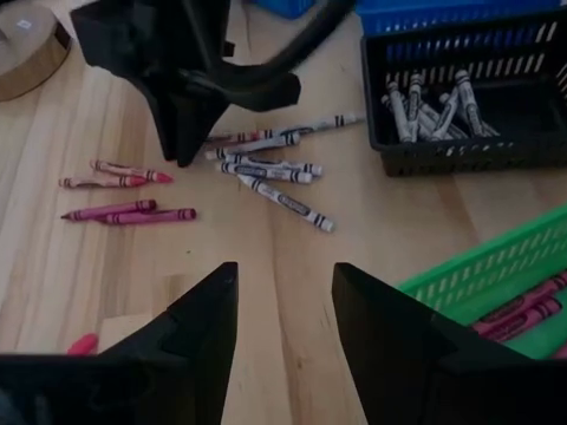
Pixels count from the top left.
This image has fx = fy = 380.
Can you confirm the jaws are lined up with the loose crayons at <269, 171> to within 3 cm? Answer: yes
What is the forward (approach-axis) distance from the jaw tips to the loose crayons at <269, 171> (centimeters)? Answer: 20.5 cm
